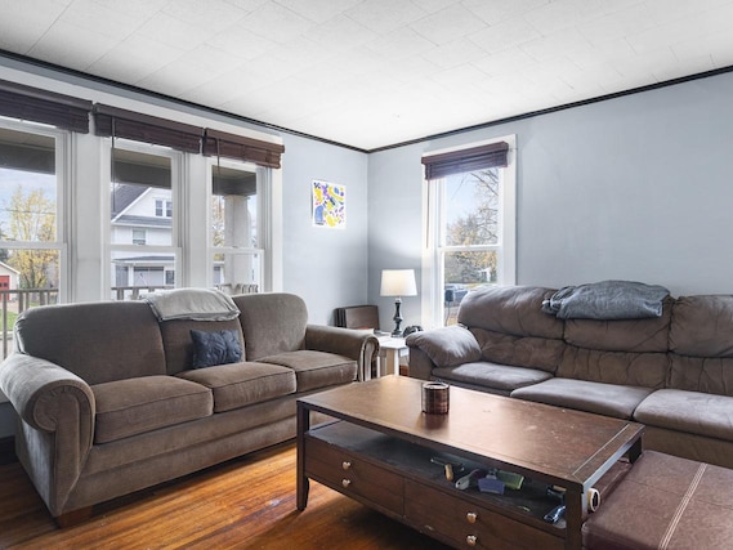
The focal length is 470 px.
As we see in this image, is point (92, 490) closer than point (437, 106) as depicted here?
Yes

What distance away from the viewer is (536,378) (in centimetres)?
302

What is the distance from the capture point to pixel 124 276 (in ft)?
11.1

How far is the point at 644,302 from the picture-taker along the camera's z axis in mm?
2966

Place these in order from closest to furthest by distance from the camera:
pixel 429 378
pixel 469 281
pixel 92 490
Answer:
pixel 92 490, pixel 429 378, pixel 469 281

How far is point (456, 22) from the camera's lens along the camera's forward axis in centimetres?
249

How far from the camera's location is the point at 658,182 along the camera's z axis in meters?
3.28

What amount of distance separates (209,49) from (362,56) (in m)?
0.91

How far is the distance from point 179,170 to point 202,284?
90cm

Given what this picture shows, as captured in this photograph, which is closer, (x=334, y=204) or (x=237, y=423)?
(x=237, y=423)

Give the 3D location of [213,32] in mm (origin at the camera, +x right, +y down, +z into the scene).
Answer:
(-842, -1328, 2569)

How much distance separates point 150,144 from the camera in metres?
3.45

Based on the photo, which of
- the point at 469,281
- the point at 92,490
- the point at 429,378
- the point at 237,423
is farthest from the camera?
the point at 469,281

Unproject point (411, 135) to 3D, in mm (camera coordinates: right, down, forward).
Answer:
(429, -1330, 4512)

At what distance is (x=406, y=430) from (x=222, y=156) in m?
2.83

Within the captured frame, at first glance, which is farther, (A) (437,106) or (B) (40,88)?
(A) (437,106)

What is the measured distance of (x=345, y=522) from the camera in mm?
2090

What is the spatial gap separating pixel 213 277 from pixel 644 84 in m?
3.49

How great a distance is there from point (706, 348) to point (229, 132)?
3.64 meters

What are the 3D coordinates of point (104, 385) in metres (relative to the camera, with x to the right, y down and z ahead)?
(-1.36, 0.58, 2.43)

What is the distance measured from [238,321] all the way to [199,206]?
1022 millimetres

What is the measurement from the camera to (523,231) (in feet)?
12.9

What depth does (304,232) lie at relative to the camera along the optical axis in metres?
4.47
